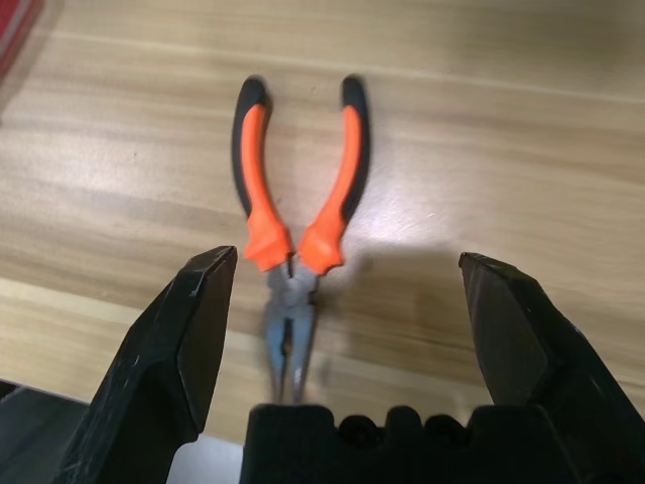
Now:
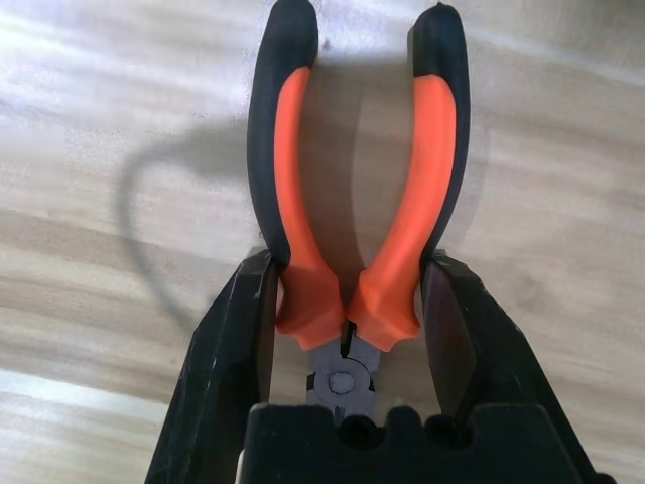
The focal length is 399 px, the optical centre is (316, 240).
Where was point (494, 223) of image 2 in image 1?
[420, 180]
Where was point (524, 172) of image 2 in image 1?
[434, 147]
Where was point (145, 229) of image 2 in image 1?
[208, 201]
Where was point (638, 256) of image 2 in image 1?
[524, 194]
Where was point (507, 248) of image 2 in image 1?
[431, 195]
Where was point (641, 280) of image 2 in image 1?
[531, 210]
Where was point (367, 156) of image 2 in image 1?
[338, 149]
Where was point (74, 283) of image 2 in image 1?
[164, 238]
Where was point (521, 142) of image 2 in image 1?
[428, 129]
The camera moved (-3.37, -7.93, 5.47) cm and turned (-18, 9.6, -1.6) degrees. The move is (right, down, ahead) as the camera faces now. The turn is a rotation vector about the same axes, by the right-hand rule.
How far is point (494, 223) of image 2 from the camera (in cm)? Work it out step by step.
In image 1: (420, 180)
Lens distortion: small
Without the rotation = (420, 180) rotated by (18, -9.6, 1.6) degrees = (361, 47)
Disparity in y = 47 - 223 = -176 px
Pixels from centre = 47 - 240 = -193 px
Depth = (focal length * move down - pixels from centre * move ahead) / disparity = (399 * (-7.93) - (-193) * 5.47) / (-176) = (-3164.07 - (-1055.71)) / (-176) = -2108.36 / (-176) = 12.0 cm
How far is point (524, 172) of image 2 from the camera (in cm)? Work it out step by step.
In image 1: (434, 147)
Lens distortion: small
Without the rotation = (434, 147) rotated by (18, -9.6, 1.6) degrees = (379, 9)
Disparity in y = 9 - 172 = -163 px
Pixels from centre = 9 - 240 = -231 px
Depth = (focal length * move down - pixels from centre * move ahead) / disparity = (399 * (-7.93) - (-231) * 5.47) / (-163) = (-3164.07 - (-1263.57)) / (-163) = -1900.5 / (-163) = 11.7 cm
